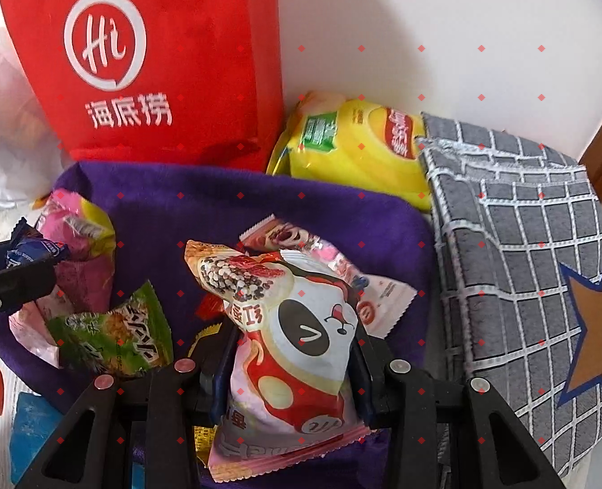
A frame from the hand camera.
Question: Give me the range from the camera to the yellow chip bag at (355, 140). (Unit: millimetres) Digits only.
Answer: 213

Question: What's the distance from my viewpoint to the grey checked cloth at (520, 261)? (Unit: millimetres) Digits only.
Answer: 176

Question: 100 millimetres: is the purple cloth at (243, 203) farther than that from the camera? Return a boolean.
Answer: true

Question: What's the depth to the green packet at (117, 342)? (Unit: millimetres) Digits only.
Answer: 126

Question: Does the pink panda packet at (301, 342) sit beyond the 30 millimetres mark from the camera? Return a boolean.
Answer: true

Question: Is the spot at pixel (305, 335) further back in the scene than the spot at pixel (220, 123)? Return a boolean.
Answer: false

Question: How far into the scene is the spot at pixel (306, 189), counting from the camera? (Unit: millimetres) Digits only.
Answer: 200

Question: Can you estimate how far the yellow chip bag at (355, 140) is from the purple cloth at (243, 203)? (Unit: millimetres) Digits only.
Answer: 105

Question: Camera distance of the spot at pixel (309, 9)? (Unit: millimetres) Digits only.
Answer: 182

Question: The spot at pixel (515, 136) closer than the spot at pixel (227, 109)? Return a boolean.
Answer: false

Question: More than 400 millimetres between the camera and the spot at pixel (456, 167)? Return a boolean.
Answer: false

